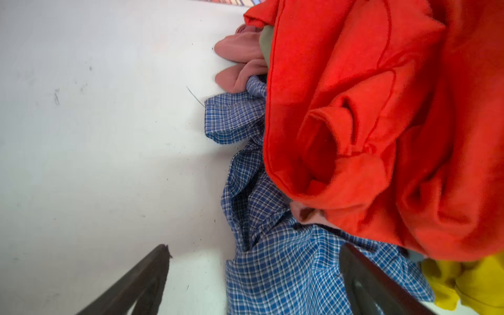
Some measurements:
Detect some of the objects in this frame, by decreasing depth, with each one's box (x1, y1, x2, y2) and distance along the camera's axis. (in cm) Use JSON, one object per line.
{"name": "red cloth garment", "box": [214, 25, 268, 93], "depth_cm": 25.5}
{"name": "pink cloth", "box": [290, 201, 340, 229], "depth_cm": 14.4}
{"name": "blue plaid shirt", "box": [205, 76, 434, 314], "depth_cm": 13.9}
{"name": "red cloth garment", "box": [245, 0, 504, 261], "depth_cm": 12.3}

